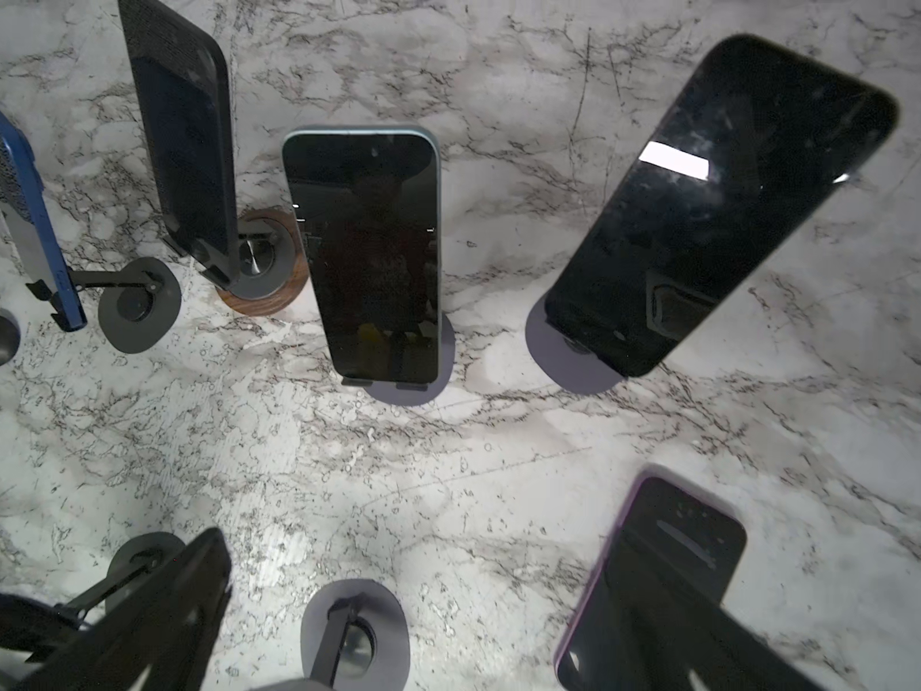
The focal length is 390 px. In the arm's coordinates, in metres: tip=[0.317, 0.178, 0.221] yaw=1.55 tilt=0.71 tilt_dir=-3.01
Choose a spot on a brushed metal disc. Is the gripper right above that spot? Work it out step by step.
Brushed metal disc: pixel (257, 257)
Going straight down, the gripper lands at: (461, 477)
Gap right in the picture ≈ -0.175 m
Gap up in the picture ≈ 0.169 m
Picture right, in the arm's axes = (cos(yaw), sin(yaw)) = (cos(1.55), sin(1.55)) = (0.021, 1.000)
Picture up, in the arm's axes = (-sin(yaw), cos(yaw)) = (-1.000, 0.021)
Move = gap right * picture right + gap up * picture up = -0.175 * (0.021, 1.000) + 0.169 * (-1.000, 0.021) = (-0.173, -0.171) m
Goal = tip + move = (0.317, 0.178) + (-0.173, -0.171) = (0.144, 0.007) m
Length of the move = sqrt((-0.173)^2 + (-0.171)^2) = 0.243 m
Lined up (within 0.02 m)? 0.243 >= 0.02, so no
